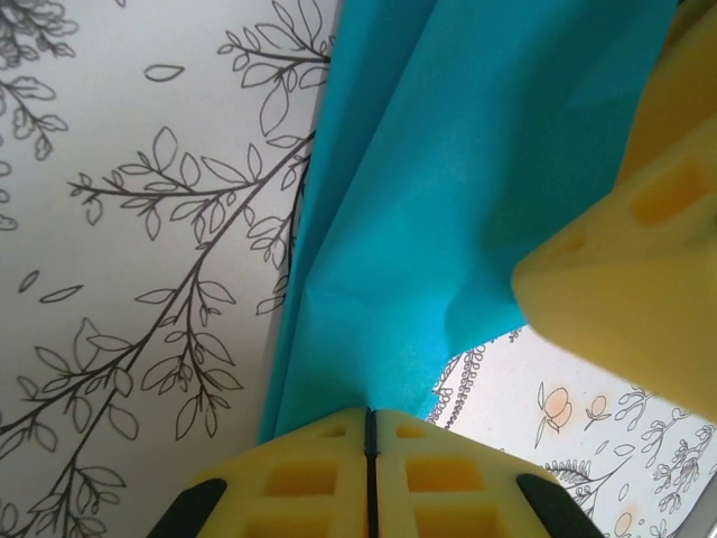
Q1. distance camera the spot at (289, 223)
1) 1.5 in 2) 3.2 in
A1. 2

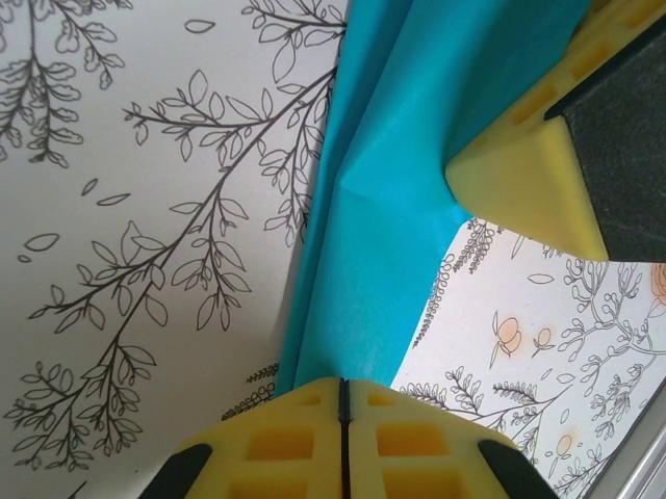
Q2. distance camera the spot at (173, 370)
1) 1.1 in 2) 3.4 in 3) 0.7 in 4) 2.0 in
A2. 2

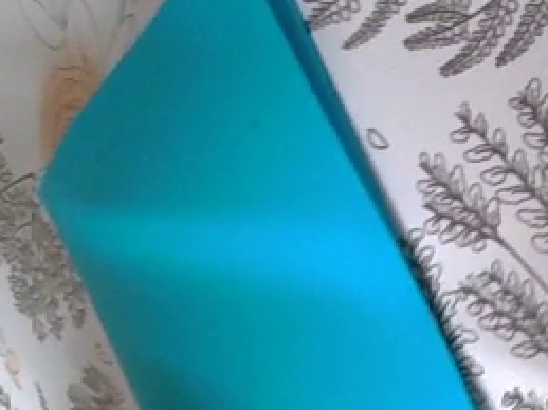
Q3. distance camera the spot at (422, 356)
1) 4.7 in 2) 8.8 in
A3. 1

